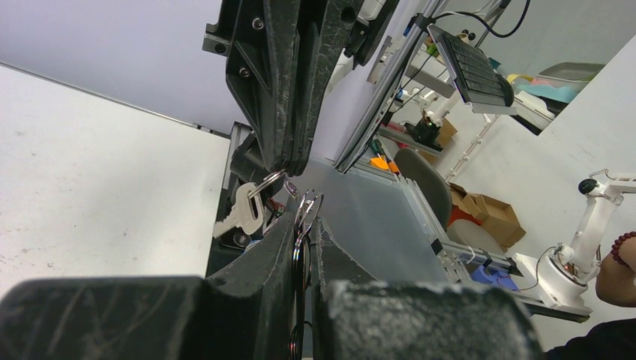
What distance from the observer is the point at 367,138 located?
2.723ft

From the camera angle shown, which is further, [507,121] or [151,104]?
[507,121]

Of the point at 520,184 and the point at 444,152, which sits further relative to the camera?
the point at 444,152

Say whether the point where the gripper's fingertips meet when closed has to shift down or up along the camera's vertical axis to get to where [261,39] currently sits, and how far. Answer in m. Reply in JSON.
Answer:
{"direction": "up", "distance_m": 0.095}

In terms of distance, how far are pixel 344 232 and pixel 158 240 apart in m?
0.36

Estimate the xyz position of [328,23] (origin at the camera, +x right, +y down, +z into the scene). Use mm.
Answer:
(6, -76, 153)

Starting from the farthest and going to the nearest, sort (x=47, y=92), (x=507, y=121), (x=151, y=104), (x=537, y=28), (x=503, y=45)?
(x=503, y=45) → (x=537, y=28) → (x=507, y=121) → (x=151, y=104) → (x=47, y=92)

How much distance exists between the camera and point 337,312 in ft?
0.10

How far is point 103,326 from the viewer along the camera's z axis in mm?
31

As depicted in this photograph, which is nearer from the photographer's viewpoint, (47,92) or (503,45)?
(47,92)

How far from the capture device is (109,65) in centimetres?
69.2

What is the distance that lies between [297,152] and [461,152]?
276.9cm

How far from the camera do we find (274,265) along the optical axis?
0.09m

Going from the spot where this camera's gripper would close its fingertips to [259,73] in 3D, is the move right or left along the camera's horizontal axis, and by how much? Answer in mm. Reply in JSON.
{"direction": "left", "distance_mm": 24}

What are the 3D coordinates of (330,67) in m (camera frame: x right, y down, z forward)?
(0.007, -0.056, 0.157)

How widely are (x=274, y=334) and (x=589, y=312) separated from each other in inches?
40.34

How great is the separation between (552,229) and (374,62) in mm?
1904

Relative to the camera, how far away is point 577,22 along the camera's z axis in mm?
2406

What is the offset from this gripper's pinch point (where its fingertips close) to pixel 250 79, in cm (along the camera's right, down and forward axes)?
(-3.4, -7.8, 4.2)

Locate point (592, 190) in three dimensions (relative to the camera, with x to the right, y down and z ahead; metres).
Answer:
(0.643, 0.016, 0.747)

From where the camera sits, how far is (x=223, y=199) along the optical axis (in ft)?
1.95

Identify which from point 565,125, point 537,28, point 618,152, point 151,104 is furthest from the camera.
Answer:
point 537,28

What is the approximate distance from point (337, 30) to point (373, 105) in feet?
2.14

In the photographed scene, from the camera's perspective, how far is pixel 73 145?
0.53 m

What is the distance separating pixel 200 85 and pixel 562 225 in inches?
86.33

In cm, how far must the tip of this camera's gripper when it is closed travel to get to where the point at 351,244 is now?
52.2

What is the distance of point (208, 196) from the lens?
1.916 ft
